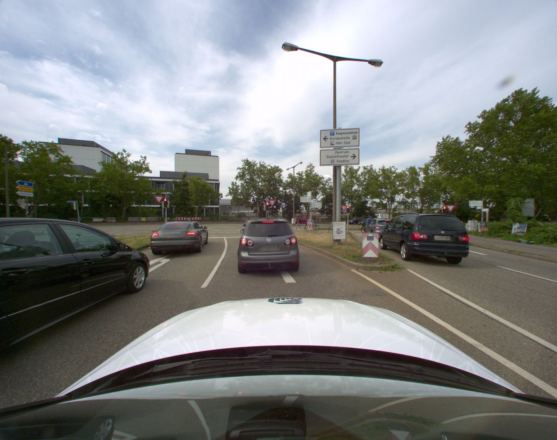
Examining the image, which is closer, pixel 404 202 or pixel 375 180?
pixel 375 180

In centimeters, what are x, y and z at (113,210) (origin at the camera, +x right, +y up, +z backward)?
(-3034, 146, -3746)

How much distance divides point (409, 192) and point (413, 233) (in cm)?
6575

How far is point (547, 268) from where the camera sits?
22.4ft

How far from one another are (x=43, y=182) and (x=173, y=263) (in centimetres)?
4009

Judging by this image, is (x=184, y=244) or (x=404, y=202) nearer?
(x=184, y=244)

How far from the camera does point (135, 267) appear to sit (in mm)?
4340

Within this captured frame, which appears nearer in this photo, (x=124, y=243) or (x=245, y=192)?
(x=124, y=243)

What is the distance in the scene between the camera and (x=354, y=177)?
52.7m

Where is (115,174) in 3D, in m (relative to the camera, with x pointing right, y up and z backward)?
(-28.24, 7.45, -35.22)

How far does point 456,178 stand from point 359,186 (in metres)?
18.3

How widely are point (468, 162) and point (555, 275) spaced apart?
37641mm

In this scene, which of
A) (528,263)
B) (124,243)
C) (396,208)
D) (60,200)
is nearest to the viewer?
(124,243)

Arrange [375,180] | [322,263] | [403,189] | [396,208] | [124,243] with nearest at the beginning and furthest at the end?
1. [124,243]
2. [322,263]
3. [375,180]
4. [403,189]
5. [396,208]

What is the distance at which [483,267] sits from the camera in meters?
6.65

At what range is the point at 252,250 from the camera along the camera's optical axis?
17.9ft

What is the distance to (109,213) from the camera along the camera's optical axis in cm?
3642

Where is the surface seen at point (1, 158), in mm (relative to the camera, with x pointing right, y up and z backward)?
(-40014, 8403, -29670)

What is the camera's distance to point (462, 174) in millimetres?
38269

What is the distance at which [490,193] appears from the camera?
105 ft

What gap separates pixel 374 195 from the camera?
158ft

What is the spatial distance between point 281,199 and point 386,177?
3051 cm

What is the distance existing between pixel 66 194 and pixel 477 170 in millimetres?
67929
